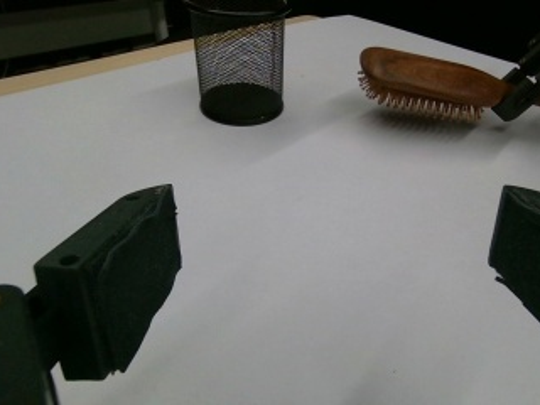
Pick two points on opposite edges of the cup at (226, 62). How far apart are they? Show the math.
Actual span ≈ 7.5 cm
Edge pixels: (196, 62), (282, 62)
Span in the image = 282 − 196 = 86 px
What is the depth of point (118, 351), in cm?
6.9
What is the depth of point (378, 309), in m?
0.203
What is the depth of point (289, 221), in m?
0.251
